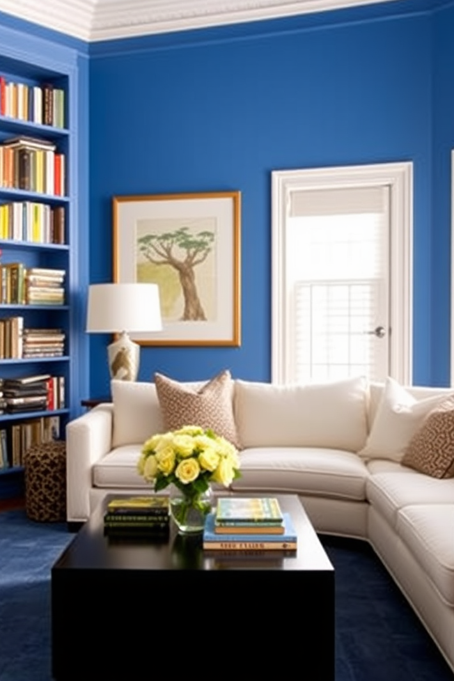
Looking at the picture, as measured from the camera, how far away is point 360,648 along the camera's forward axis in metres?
2.84

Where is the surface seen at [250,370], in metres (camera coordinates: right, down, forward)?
(0.17, 0.22, 5.49)

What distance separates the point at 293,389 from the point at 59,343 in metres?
1.75

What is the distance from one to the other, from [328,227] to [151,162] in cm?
137

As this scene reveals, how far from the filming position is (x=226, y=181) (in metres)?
5.51

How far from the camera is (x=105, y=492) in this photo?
4.31 meters

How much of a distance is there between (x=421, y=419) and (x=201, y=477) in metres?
1.87

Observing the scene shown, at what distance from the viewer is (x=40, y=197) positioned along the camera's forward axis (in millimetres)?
5331

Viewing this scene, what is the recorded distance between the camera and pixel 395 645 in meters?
2.86

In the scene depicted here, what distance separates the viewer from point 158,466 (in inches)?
108

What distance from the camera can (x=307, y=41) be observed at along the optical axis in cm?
534

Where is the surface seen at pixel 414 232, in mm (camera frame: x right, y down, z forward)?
(1238, -711, 5172)

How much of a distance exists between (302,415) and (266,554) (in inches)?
83.0

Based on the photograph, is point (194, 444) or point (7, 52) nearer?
point (194, 444)

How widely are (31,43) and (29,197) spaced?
1.01 m

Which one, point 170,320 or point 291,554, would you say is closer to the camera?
point 291,554

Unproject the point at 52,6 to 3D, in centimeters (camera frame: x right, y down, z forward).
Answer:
(-119, -228, 532)

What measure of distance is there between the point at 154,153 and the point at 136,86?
1.65 ft

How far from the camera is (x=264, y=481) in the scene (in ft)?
13.6

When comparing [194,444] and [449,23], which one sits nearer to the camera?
[194,444]

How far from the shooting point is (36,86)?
18.2 ft
